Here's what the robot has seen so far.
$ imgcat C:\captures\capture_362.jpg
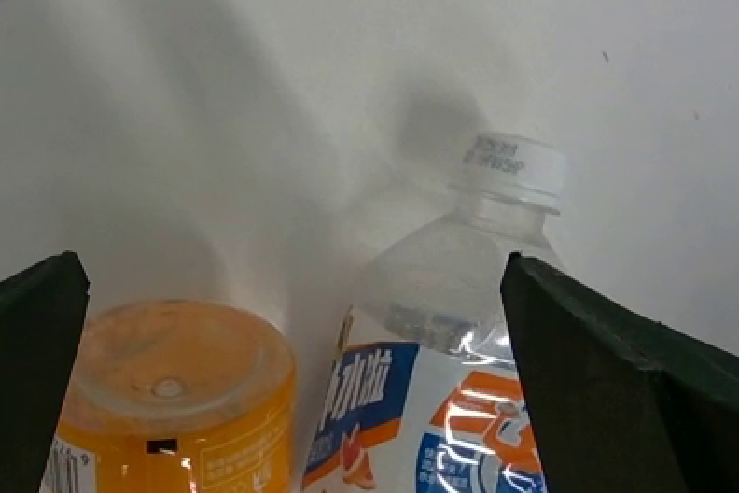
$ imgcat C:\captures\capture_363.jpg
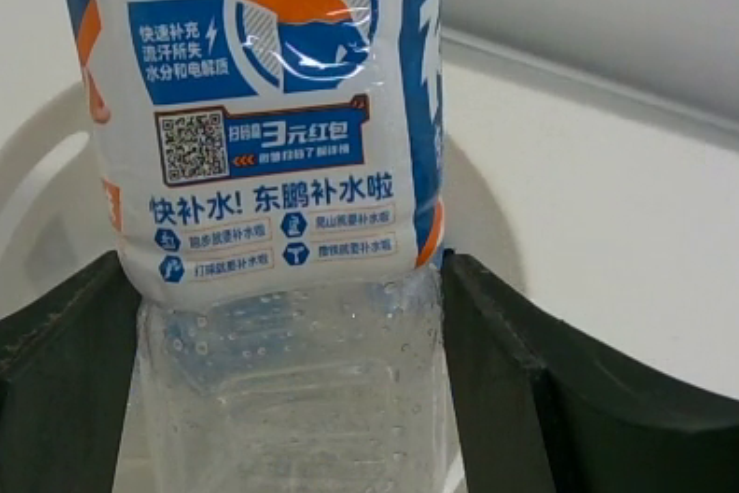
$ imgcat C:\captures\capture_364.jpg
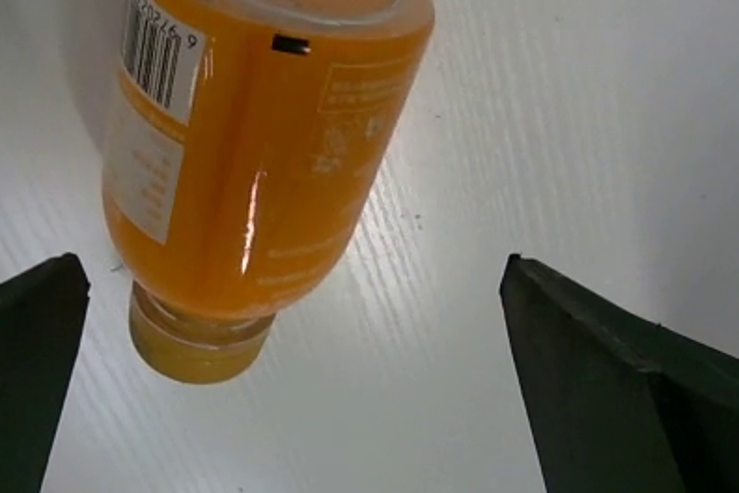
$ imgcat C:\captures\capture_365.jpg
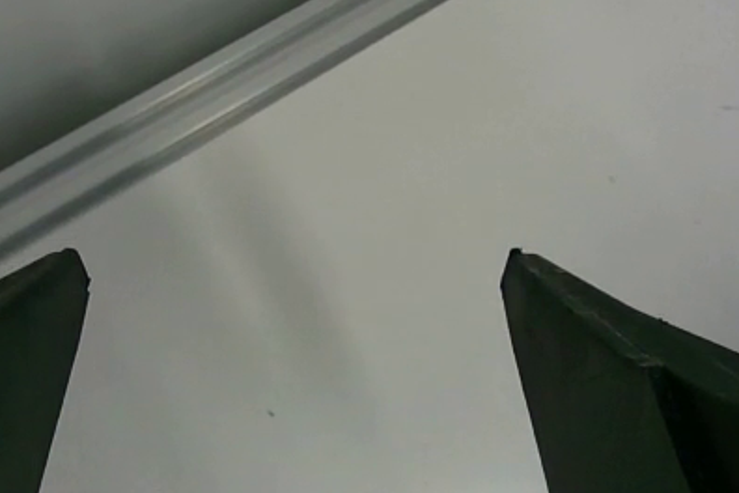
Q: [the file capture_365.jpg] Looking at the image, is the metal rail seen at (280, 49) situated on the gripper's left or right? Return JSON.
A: {"estimate": "left"}
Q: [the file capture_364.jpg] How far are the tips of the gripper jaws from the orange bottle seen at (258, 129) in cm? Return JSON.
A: {"estimate_cm": 3}
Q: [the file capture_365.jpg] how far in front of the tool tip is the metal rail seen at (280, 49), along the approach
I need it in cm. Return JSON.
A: {"estimate_cm": 24}
